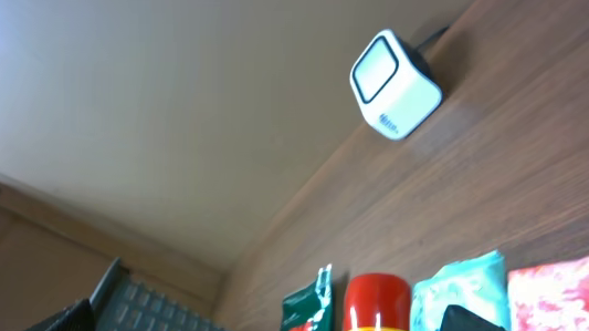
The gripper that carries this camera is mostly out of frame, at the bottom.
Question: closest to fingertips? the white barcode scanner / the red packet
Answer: The red packet

